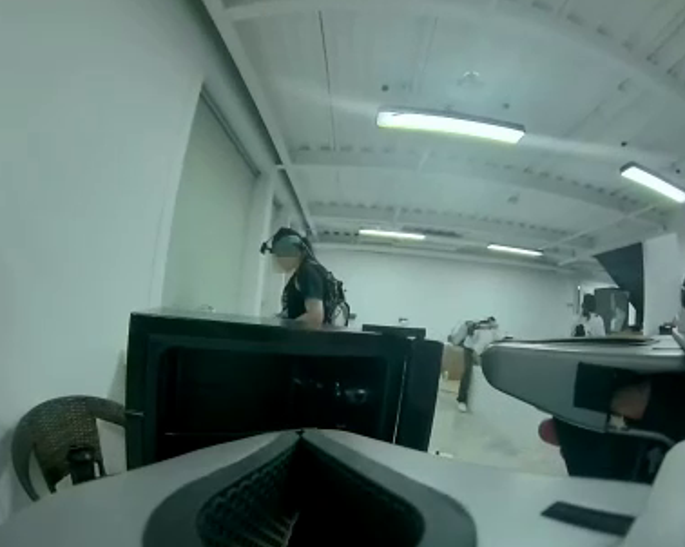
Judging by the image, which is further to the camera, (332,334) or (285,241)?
(285,241)

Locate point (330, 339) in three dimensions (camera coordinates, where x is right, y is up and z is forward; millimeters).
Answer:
(-13, -82, 331)

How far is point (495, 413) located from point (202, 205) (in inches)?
134.68

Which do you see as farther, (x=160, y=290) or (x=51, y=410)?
(x=160, y=290)

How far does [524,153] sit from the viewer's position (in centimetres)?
257.3

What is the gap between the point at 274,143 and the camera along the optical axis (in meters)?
2.47

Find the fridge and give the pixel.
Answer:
(269, 375)

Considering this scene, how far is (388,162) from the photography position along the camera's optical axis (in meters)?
2.92

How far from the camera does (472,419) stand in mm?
2873

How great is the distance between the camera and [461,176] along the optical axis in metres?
2.93

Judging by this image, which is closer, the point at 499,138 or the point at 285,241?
the point at 285,241

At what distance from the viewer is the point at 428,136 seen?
2595 millimetres

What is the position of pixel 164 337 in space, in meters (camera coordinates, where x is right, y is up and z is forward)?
(-0.178, -0.063, 0.232)

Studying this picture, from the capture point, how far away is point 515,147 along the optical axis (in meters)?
2.52

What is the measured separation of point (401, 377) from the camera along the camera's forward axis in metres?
0.38

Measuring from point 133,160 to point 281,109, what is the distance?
1.73 metres

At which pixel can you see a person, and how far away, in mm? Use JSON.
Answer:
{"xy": [303, 279], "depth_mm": 1470}

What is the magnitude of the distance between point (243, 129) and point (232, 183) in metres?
0.47

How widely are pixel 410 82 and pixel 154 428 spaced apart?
8.124 feet
